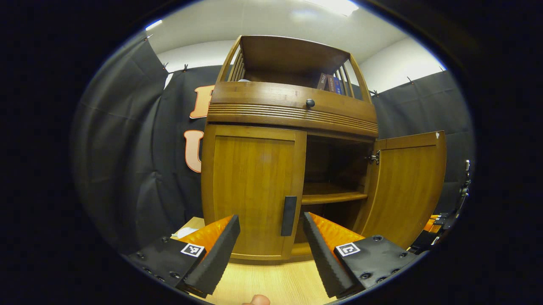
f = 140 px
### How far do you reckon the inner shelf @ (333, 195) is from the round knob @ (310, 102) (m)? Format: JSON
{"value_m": 0.351}

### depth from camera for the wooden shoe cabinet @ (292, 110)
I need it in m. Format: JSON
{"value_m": 0.353}

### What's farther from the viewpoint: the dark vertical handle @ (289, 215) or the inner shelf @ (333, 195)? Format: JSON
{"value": "inner shelf"}

